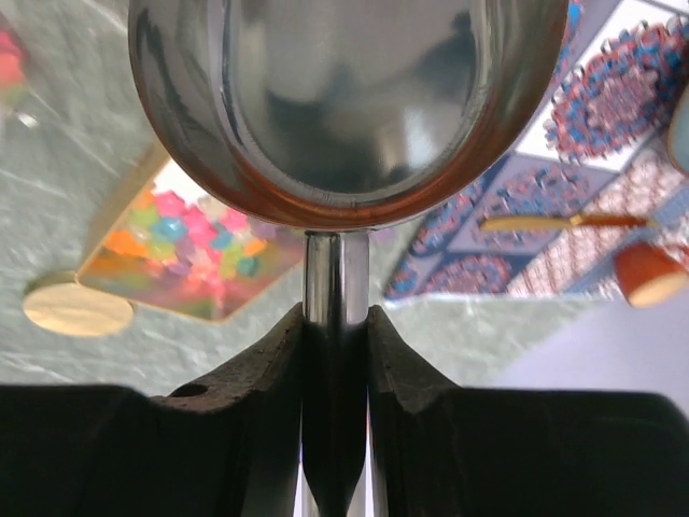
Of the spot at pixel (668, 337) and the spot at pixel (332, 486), the spot at pixel (332, 486) is higher.
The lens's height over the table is 23.7cm.
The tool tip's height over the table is 16.0cm.
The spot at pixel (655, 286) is 5.5cm above the table.
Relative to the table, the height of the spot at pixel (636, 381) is 10.2cm.
